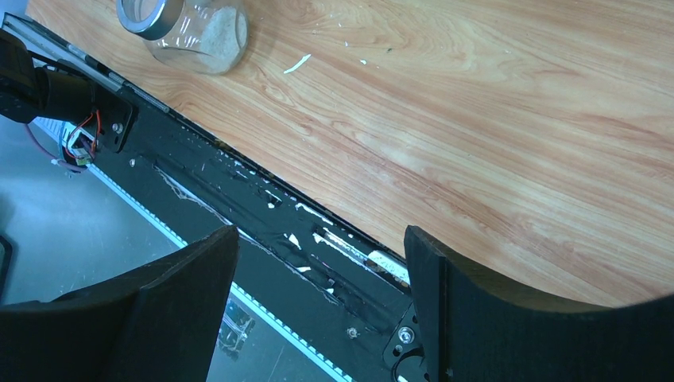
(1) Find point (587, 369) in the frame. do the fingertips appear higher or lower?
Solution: In the frame, the fingertips appear higher than point (587, 369).
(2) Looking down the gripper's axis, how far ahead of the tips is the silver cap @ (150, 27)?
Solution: 20.6 cm forward.
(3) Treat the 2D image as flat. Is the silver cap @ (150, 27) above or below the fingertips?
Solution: The silver cap @ (150, 27) appears above the fingertips in the 2D image.
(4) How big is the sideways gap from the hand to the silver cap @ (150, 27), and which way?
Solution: Looks like 14.9 cm left.
